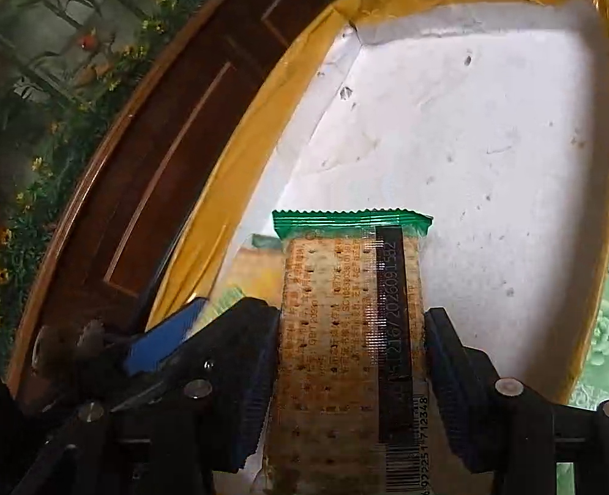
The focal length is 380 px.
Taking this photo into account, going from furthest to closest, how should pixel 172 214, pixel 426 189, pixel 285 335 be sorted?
pixel 172 214
pixel 426 189
pixel 285 335

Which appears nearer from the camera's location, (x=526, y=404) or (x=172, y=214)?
(x=526, y=404)

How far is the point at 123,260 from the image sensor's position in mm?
890

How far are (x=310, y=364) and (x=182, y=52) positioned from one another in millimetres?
986

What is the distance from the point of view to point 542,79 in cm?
15.0

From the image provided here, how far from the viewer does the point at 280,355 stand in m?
0.112

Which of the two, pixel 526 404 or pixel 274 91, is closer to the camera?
pixel 526 404

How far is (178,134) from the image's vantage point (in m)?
0.921

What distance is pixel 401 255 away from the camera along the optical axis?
126 mm

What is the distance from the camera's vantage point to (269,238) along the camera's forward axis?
0.674 feet

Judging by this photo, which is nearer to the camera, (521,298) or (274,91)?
(521,298)

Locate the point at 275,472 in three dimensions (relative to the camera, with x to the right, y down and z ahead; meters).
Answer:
(-0.010, 0.062, 0.091)

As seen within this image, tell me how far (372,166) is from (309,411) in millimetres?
139

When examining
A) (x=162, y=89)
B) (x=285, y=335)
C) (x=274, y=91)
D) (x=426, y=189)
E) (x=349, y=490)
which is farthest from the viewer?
(x=162, y=89)

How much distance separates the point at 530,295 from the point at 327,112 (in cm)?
17.4

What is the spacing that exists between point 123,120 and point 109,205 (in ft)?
0.687

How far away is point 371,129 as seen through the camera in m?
0.212

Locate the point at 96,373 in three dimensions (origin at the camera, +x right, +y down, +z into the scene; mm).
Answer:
(-104, 63, 160)

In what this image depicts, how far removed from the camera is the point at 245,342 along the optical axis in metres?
0.102

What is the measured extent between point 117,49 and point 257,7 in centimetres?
44.8

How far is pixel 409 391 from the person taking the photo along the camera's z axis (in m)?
0.099

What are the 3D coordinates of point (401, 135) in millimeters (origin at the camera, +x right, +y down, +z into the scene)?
(53, -62, 196)

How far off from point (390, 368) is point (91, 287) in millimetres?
925
